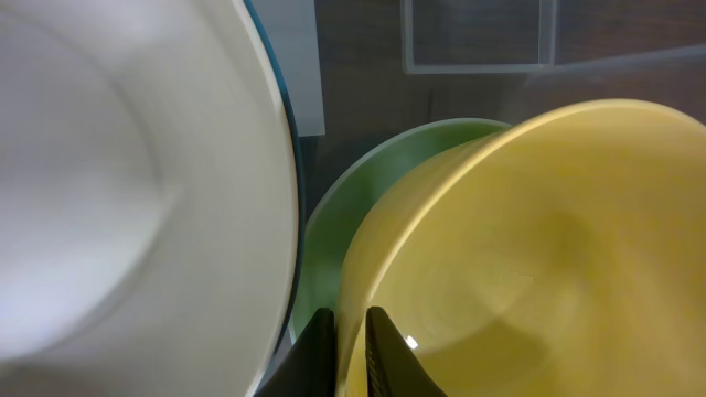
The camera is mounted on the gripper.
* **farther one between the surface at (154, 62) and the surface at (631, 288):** The surface at (631, 288)
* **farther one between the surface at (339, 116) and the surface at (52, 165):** The surface at (339, 116)
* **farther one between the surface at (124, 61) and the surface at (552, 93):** The surface at (552, 93)
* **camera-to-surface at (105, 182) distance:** 12.4 centimetres
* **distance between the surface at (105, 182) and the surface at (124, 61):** 4.2 centimetres
